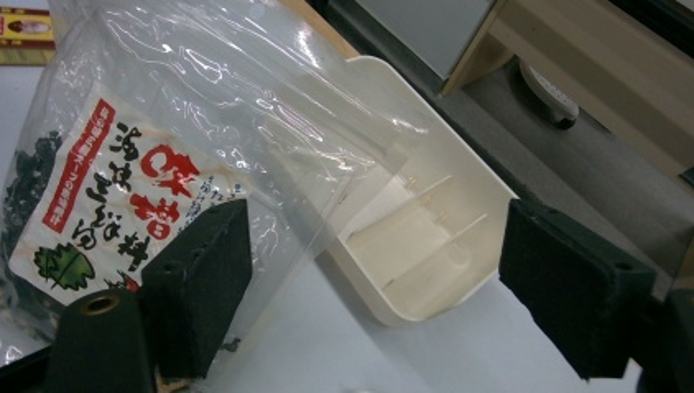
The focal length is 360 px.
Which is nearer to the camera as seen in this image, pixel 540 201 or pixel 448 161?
pixel 448 161

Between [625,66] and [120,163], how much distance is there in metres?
1.342

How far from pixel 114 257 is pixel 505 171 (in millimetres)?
1407

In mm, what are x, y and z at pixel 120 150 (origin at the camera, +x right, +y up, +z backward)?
(-121, 25, -189)

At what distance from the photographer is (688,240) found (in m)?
1.450

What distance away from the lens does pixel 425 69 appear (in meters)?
1.542

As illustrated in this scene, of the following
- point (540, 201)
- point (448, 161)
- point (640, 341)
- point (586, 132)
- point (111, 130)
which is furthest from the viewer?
point (586, 132)

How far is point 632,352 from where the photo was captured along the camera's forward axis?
0.067 m

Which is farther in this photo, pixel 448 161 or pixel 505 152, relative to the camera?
pixel 505 152

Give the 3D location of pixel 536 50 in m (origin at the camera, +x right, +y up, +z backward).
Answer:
(0.650, 0.501, -1.216)

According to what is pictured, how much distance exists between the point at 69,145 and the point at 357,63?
25.3 centimetres

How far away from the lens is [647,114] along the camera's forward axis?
1.070 metres

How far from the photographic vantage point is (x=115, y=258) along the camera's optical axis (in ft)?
0.634

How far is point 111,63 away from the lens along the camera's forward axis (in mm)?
196

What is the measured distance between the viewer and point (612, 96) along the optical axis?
1.113 metres

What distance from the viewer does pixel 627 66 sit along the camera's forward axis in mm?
1057

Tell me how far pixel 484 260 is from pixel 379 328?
4.77 inches

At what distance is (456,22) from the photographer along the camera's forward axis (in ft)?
4.456

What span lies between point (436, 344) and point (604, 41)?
3.910 ft

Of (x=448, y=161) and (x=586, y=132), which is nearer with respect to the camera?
(x=448, y=161)

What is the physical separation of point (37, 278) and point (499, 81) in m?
1.870

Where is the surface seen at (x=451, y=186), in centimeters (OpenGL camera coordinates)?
(10.2, 1.0, -34.9)

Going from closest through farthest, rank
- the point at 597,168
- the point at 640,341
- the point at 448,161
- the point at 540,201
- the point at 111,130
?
1. the point at 640,341
2. the point at 111,130
3. the point at 448,161
4. the point at 540,201
5. the point at 597,168
